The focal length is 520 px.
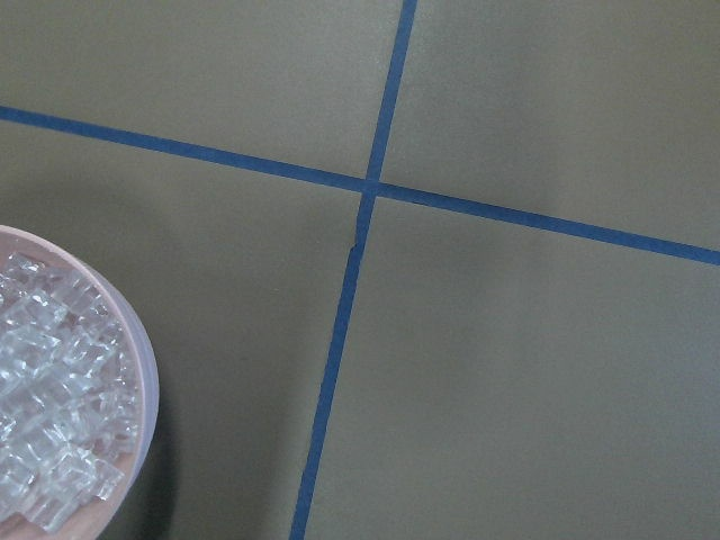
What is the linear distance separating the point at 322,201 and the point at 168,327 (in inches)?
5.63

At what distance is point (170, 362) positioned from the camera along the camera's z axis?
14.62 inches

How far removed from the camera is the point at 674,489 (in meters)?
0.367

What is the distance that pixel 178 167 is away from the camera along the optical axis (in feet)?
1.249

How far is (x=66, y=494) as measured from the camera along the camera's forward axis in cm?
31.4

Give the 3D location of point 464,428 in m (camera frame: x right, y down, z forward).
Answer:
(0.073, 0.114, 0.370)

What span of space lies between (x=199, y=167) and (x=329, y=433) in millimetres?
214

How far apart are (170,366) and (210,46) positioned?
0.237 meters

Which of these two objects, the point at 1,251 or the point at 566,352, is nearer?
the point at 1,251

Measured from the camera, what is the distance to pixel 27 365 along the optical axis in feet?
1.028

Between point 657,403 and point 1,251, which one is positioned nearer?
point 1,251

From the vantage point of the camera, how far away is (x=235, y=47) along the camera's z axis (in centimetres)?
38.7

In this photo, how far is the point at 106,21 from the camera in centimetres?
38.7

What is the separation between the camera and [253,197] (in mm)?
379

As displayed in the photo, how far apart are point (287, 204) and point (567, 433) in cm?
26.0

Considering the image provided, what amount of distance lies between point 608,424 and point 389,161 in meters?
0.245

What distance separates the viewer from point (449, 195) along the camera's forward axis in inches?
14.96

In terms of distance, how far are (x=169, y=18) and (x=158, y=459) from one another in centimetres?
32.3

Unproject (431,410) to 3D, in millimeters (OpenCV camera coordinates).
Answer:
(50, 101, 371)

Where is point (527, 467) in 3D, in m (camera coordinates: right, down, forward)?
(0.117, 0.141, 0.368)
